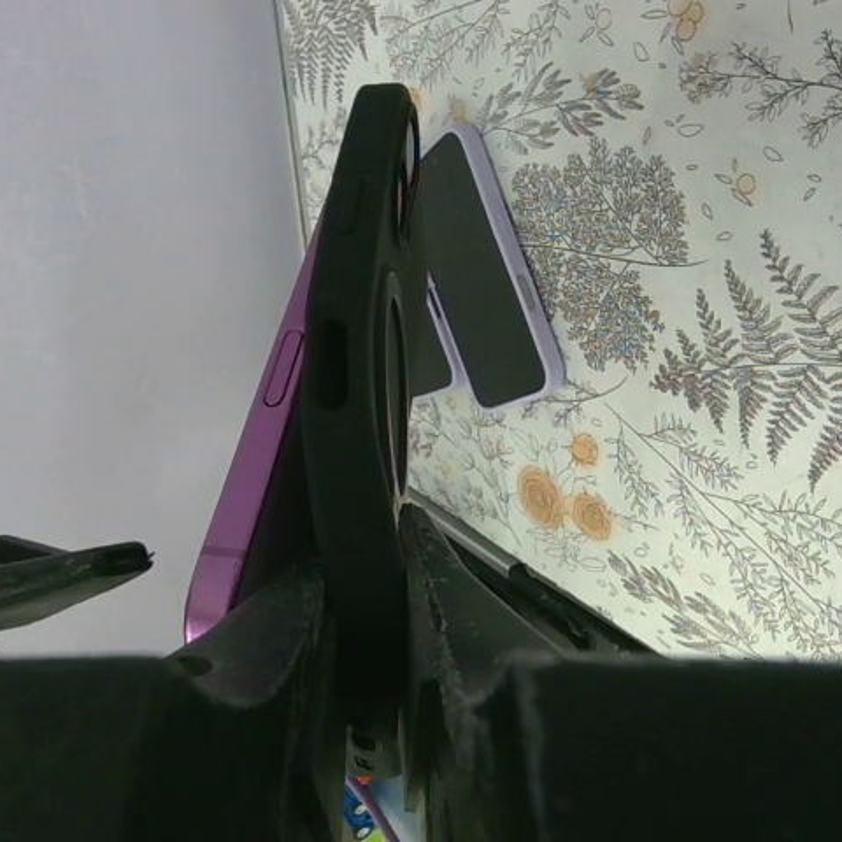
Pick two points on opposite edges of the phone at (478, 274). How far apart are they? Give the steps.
Physical size ≈ 14.7 cm
Edge pixels: (432, 146), (524, 400)
Apparent size = √((524 − 432)² + (400 − 146)²) = 270 px
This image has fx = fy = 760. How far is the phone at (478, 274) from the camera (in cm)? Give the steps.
Distance from the camera = focal length × physical size ÷ apparent size = 760 × 14.7 ÷ 270 = 41.4 cm
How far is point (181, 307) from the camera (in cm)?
67.2
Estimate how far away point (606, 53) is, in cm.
31.5
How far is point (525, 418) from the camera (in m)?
0.438
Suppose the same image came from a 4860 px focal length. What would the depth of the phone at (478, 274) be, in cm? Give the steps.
Distance from the camera = focal length × physical size ÷ apparent size = 4860 × 14.7 ÷ 270 = 264.6 cm
